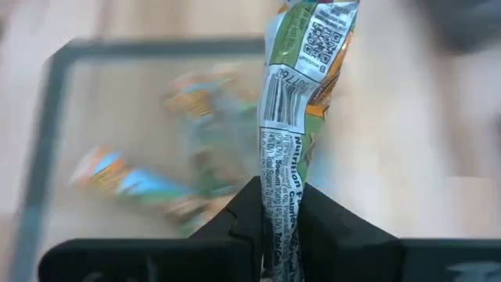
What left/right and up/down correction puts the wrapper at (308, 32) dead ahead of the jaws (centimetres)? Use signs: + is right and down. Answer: (+0.7, -6.0)
